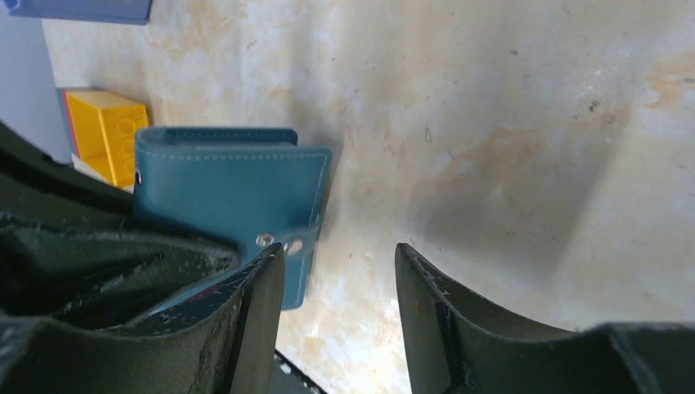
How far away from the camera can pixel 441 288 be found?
94 millimetres

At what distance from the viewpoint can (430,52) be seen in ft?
0.428

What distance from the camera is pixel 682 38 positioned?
0.289 ft

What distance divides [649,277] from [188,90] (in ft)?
0.860

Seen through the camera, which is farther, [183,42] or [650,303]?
[183,42]

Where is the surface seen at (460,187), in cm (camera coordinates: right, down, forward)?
(4.3, -0.4, 13.6)

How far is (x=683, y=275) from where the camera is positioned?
0.099 m

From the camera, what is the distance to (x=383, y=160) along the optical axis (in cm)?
15.6

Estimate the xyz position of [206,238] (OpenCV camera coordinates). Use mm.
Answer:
(-63, 19, 162)

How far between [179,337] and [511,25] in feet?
0.398

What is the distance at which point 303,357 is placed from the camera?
23.9 centimetres

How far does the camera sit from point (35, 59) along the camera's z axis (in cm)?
46.3

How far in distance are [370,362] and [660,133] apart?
6.45 inches

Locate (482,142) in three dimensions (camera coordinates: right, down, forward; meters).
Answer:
(0.048, -0.019, 0.126)

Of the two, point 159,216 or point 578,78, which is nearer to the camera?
point 578,78

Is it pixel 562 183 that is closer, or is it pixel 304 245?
pixel 562 183

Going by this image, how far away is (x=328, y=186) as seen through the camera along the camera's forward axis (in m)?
0.182

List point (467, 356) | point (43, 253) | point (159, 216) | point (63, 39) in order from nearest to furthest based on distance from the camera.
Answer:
1. point (467, 356)
2. point (43, 253)
3. point (159, 216)
4. point (63, 39)

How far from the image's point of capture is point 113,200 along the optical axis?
14.7 cm

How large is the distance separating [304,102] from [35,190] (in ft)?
0.363

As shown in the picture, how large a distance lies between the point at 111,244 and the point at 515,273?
150 millimetres

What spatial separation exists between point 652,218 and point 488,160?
0.049 metres

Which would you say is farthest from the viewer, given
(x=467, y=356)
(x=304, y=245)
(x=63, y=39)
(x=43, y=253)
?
(x=63, y=39)
